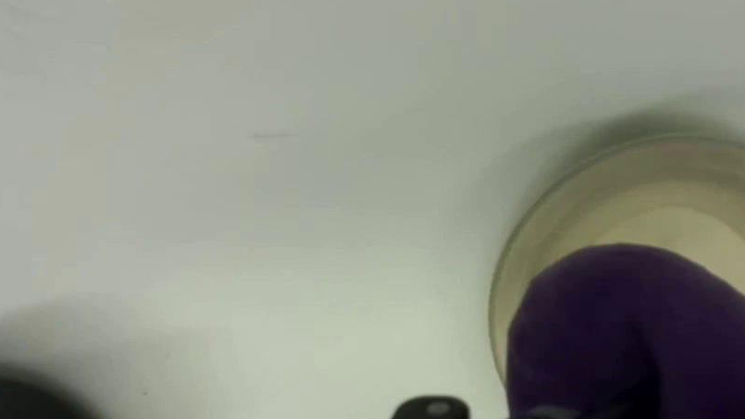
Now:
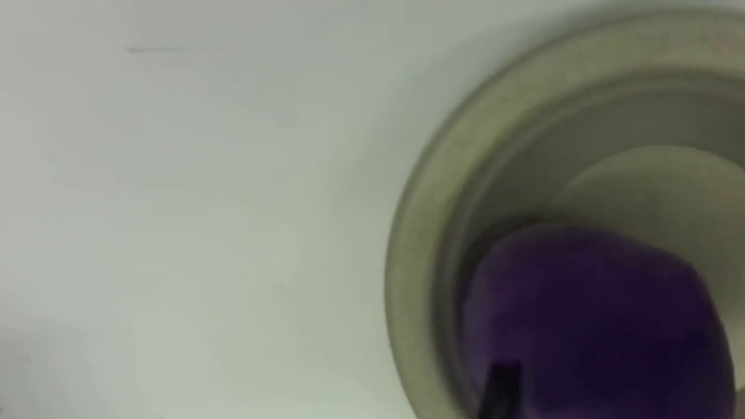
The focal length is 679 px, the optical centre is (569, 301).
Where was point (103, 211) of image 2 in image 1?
[229, 248]
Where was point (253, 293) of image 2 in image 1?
[339, 304]
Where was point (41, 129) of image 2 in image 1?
[185, 191]
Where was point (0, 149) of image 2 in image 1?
[153, 205]
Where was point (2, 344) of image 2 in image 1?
[148, 345]
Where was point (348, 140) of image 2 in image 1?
[410, 197]
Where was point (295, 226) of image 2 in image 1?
[371, 256]
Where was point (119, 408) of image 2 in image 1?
[237, 389]
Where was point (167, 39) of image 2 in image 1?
[280, 129]
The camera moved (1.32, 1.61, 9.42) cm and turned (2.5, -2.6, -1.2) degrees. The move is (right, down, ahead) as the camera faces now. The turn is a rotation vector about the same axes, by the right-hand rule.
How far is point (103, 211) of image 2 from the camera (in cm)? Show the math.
Match in image 1: (229, 248)
Lens distortion: small
Corrected for the turn = (229, 248) rotated by (-2.5, 2.6, 1.2) degrees = (268, 272)
Shift in x = 268 - 103 = 165 px
Pixels from centre = 268 - 569 = -301 px
Depth = (focal length * move right - pixels from centre * move ahead) / shift = (679 * 1.32 - (-301) * 9.42) / 165 = (896.28 - (-2835.42)) / 165 = 3731.7 / 165 = 22.6 cm
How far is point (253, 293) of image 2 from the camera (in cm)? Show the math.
Match in image 1: (339, 304)
Lens distortion: small
Corrected for the turn = (339, 304) rotated by (-2.5, 2.6, 1.2) degrees = (372, 329)
Shift in x = 372 - 253 = 119 px
Pixels from centre = 372 - 569 = -197 px
Depth = (focal length * move right - pixels from centre * move ahead) / shift = (679 * 1.32 - (-197) * 9.42) / 119 = (896.28 - (-1855.74)) / 119 = 2752.02 / 119 = 23.1 cm
